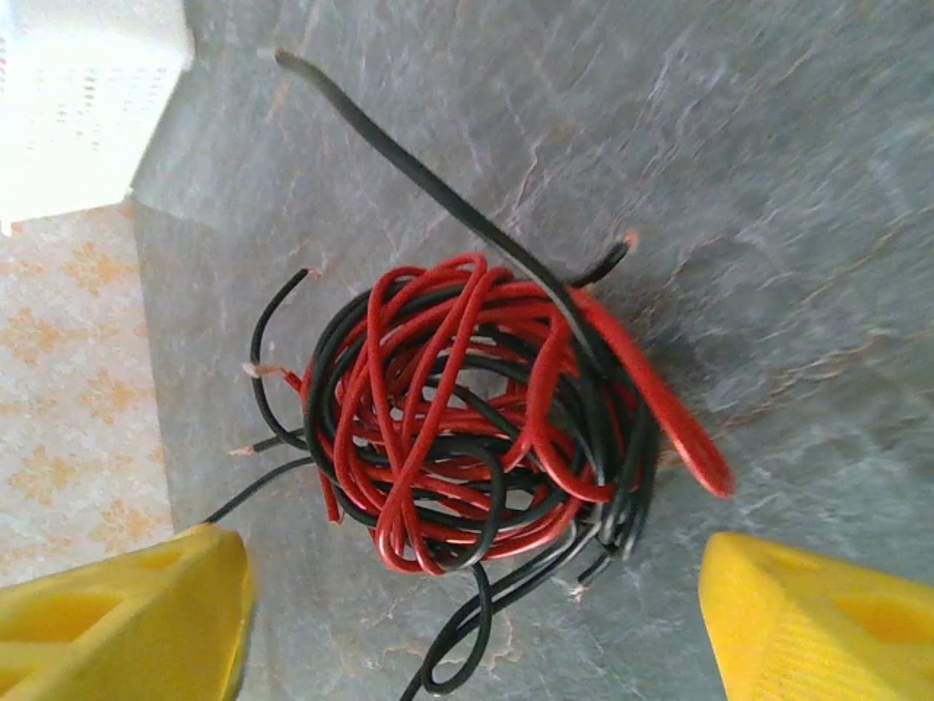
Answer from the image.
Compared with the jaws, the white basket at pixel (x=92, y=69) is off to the left.
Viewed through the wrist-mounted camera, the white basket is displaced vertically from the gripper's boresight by 3in up.
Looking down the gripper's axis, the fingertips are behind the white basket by 13in.
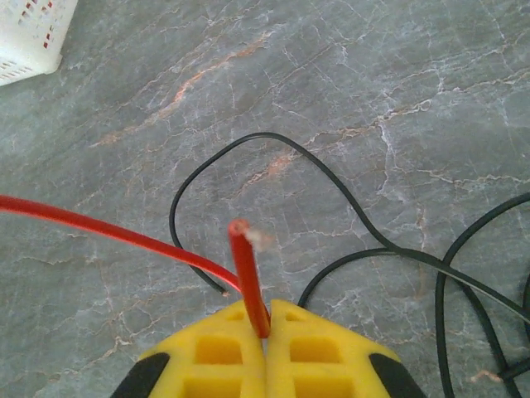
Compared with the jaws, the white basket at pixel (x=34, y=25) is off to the left.
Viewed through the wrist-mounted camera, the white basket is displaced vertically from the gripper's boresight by 3in up.
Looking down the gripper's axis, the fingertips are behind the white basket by 11in.
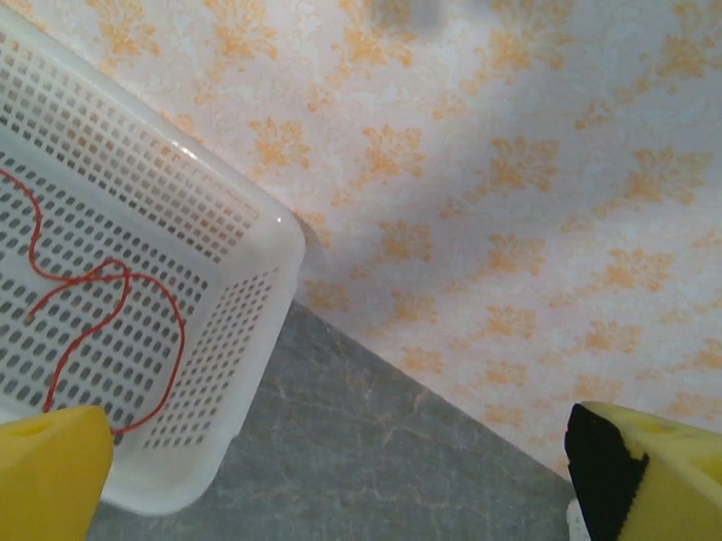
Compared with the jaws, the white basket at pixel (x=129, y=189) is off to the left.
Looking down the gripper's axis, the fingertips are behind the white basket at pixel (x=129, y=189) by 14in.
